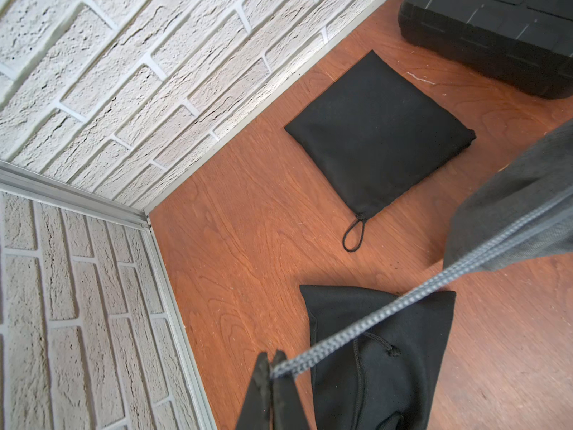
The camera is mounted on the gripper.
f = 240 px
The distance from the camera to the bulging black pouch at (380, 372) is 287 millimeters.
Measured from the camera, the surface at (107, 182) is 510 millimeters away.
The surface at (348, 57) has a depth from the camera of 514 millimeters.
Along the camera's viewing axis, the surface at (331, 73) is 518 millimeters out.
